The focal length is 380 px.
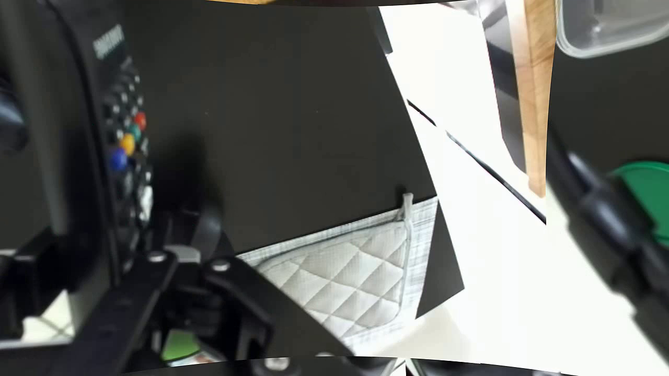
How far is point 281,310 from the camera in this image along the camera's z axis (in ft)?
0.33

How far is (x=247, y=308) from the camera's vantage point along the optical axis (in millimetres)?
97
